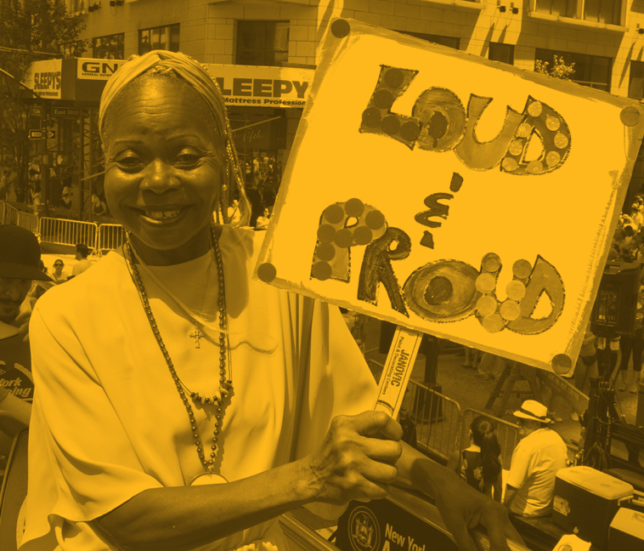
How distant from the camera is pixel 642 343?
9.80 meters

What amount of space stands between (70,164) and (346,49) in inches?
951

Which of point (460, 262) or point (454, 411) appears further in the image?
point (454, 411)

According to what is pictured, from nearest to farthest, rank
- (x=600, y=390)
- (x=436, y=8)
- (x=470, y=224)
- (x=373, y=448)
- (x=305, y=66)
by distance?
(x=373, y=448)
(x=470, y=224)
(x=600, y=390)
(x=305, y=66)
(x=436, y=8)

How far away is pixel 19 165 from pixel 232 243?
2395 centimetres

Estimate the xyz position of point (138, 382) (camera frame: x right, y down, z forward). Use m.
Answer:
(-0.39, 0.23, 1.56)

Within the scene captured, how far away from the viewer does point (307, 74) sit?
18469 mm

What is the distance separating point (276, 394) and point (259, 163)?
58.3ft

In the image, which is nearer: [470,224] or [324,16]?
[470,224]

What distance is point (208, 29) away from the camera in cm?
2133

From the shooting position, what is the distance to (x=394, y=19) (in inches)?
864

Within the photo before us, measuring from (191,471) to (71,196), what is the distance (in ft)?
79.4

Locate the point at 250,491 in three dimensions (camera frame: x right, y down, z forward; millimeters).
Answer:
(-134, 404, 1379)

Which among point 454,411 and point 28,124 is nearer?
point 454,411

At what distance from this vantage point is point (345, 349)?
1.75 meters

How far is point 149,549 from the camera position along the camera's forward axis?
1416 millimetres

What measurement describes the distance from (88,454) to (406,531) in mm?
2477

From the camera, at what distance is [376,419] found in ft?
4.44

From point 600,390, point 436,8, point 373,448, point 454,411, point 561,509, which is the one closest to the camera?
point 373,448

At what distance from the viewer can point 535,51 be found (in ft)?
82.2

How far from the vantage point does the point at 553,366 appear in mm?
1483

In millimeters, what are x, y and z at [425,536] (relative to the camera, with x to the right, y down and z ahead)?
(476, 1206, 3410)

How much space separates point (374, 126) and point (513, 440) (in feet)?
19.3
